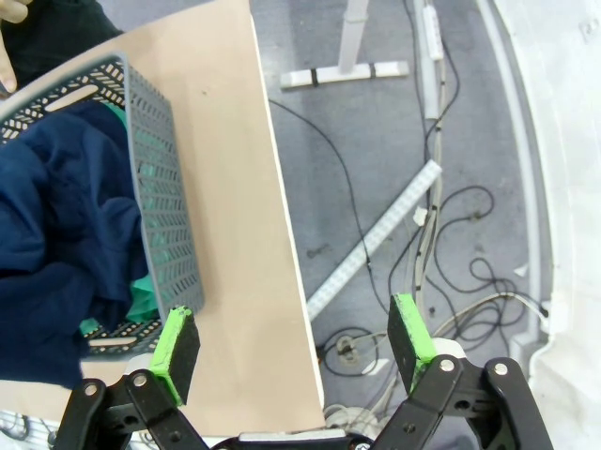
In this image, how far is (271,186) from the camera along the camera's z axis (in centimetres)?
38.8

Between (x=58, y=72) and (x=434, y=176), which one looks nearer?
(x=58, y=72)

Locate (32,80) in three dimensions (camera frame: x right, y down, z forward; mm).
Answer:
(-602, -345, 540)

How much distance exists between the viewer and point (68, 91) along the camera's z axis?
0.975 ft

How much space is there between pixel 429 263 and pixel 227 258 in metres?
1.05

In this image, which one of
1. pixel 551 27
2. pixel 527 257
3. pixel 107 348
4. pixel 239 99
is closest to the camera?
pixel 107 348

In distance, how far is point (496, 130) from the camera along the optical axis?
3.976 ft

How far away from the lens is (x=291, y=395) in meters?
0.40

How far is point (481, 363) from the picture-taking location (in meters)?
1.26

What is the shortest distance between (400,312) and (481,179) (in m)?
1.33

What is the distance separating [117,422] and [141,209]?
21.6cm

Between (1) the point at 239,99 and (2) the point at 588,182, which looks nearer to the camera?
(1) the point at 239,99

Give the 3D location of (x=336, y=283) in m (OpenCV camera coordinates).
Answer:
(0.141, 0.193, 1.298)

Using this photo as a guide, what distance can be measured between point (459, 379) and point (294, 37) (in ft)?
4.74

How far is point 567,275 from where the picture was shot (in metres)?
1.02

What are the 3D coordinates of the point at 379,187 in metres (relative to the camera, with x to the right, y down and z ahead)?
(0.303, -0.175, 1.267)

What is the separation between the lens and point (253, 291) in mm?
397

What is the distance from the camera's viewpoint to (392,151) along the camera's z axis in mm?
1255

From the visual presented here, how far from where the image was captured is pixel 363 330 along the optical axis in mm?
1314

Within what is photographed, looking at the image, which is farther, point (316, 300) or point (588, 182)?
point (316, 300)

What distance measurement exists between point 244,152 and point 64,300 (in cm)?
25.3

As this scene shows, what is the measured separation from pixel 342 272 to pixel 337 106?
641 mm

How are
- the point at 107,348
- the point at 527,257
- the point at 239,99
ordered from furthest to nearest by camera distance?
the point at 527,257, the point at 239,99, the point at 107,348
